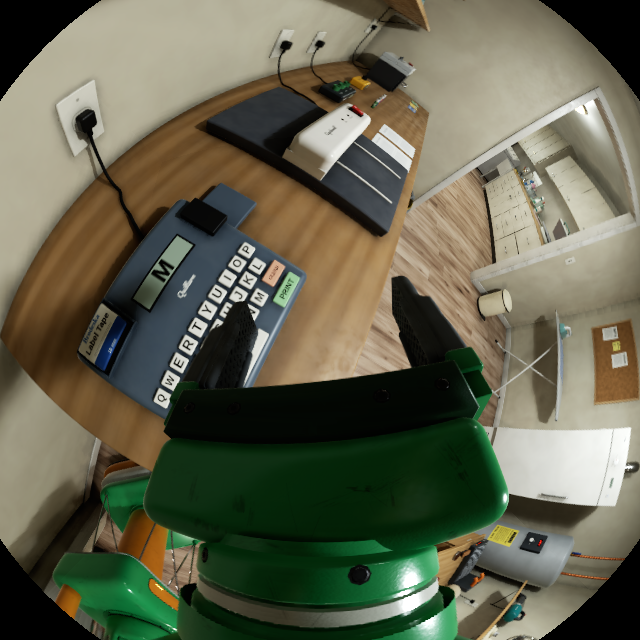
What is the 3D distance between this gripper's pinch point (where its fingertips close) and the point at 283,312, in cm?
16.0

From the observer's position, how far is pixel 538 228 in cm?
198.6

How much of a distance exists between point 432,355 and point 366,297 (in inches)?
14.09

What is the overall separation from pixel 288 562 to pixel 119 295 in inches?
12.44

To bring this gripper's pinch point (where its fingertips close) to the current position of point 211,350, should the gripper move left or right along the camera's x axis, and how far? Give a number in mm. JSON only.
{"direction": "left", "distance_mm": 54}

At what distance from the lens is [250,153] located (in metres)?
0.380

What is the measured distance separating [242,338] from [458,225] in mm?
3129

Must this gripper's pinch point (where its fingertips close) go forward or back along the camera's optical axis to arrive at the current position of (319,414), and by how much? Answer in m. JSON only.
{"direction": "back", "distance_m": 0.095}

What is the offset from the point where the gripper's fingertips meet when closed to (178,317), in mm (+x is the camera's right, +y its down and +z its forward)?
(-170, 6, 92)

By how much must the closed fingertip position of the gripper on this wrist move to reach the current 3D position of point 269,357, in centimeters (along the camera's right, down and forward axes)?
(-7.5, 6.4, 18.2)

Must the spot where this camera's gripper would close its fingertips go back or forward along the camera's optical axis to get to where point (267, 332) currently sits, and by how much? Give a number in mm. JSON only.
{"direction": "forward", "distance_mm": 137}

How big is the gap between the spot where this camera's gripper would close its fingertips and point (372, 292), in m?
0.308

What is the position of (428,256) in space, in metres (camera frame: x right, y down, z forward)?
(0.999, -0.585, 1.941)

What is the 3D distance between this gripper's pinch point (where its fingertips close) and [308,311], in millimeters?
223

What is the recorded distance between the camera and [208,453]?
0.165 ft

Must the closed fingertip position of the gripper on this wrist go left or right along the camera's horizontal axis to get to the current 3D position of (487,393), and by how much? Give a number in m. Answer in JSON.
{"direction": "right", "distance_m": 0.055}

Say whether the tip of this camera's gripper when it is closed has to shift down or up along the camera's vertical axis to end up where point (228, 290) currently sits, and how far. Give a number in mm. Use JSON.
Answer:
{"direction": "up", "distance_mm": 28}

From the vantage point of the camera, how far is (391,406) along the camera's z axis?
56 mm

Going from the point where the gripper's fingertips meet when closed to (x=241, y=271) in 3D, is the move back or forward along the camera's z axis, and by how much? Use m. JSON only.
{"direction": "forward", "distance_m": 0.136}

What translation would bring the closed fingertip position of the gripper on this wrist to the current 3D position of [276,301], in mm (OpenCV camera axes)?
(-56, -15, 145)
